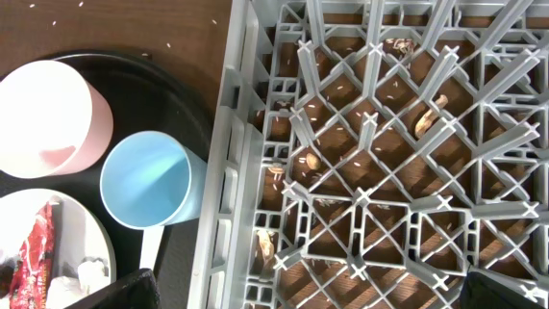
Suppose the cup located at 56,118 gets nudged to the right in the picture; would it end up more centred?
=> yes
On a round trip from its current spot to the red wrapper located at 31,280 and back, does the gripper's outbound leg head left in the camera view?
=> yes
